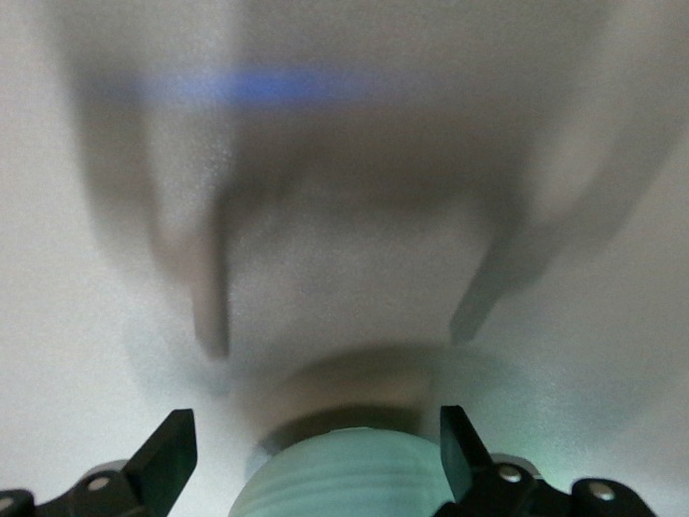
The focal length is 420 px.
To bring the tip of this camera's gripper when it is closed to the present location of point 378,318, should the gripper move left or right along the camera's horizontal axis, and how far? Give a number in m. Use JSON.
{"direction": "right", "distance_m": 0.022}

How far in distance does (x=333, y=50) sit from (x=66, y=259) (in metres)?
0.10

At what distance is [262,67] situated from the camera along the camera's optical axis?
0.10 m

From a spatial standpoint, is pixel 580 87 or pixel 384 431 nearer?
pixel 580 87

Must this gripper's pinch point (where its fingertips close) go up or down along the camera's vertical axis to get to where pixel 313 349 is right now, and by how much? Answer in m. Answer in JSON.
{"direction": "up", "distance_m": 0.025}

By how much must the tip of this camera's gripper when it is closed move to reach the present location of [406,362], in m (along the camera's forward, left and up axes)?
(0.006, -0.035, 0.018)

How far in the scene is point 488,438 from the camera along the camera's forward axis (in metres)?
0.21

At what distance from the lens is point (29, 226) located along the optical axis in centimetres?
11.9

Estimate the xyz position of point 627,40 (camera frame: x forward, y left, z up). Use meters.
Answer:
(0.098, -0.066, 0.052)

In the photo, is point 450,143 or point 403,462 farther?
point 403,462

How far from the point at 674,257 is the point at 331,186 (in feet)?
0.40

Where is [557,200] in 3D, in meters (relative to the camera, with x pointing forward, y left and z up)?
(0.125, -0.063, 0.018)

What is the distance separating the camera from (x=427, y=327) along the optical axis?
158 millimetres

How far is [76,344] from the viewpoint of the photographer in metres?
0.15

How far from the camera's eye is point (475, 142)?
0.11m

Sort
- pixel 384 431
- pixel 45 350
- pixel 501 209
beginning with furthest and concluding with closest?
1. pixel 384 431
2. pixel 45 350
3. pixel 501 209

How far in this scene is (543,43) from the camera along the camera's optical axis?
0.318 feet

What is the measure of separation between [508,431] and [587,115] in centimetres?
16.3

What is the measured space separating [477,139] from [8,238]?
0.451 feet

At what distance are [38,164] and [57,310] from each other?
0.06 meters

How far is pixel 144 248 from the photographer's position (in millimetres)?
127

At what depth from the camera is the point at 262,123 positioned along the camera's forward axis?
4.13 inches

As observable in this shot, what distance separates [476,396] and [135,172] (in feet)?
0.54

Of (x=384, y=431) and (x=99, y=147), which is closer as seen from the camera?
(x=99, y=147)

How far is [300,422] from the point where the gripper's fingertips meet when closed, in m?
0.04

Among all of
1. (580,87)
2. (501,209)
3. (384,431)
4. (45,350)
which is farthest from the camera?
(384,431)

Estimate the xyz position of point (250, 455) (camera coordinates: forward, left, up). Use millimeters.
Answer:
(211, 49, -99)
